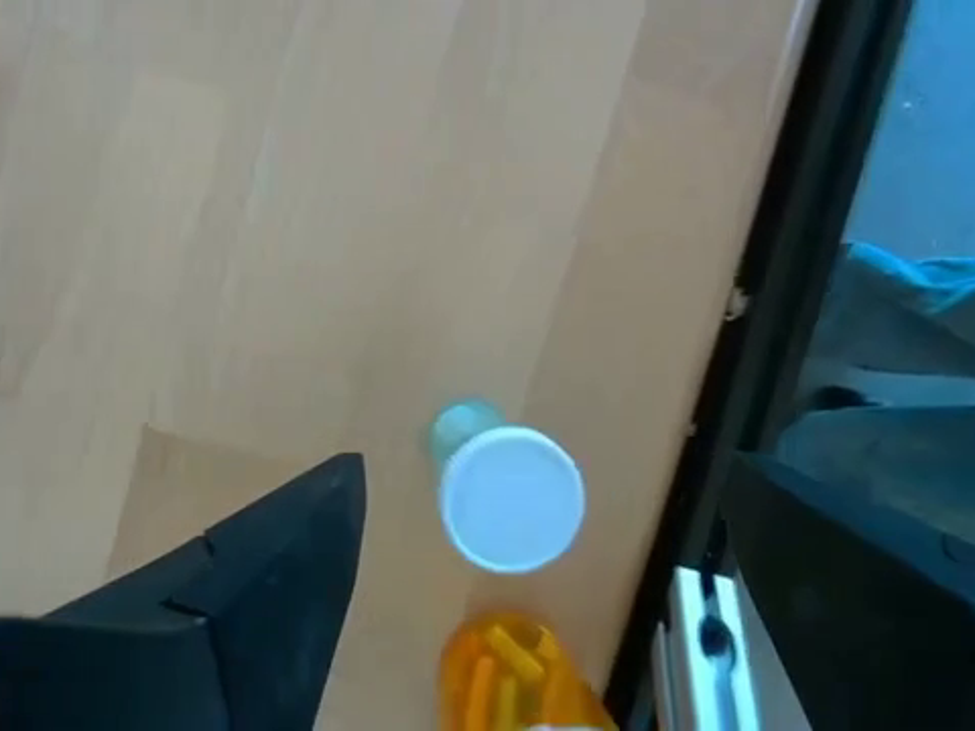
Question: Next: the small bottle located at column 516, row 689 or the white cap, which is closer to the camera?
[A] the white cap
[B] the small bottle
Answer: [A] the white cap

